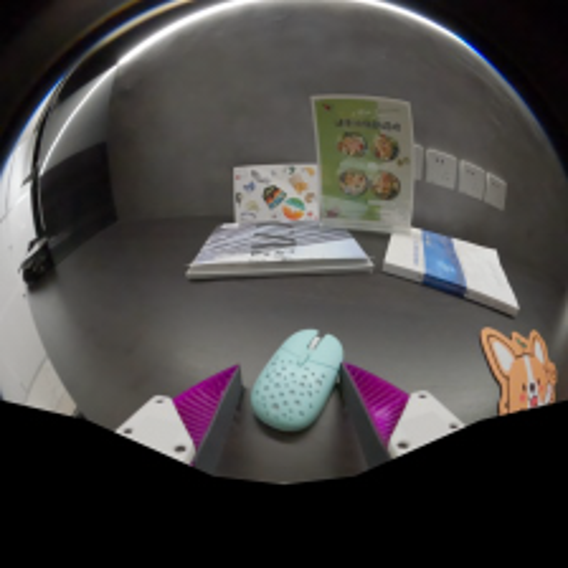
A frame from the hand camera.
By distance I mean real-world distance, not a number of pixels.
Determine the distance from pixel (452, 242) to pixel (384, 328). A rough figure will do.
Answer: Somewhere around 35cm.
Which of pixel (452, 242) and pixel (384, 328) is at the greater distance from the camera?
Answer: It's pixel (452, 242).
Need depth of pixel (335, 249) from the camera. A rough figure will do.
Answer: It's about 39cm away.
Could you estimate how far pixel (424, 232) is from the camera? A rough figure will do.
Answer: Depth: 45cm.
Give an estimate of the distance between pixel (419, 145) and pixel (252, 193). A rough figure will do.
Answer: Around 44cm, point to point.
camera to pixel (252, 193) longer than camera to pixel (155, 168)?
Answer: no
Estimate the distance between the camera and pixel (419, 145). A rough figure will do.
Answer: I'd estimate 38cm.
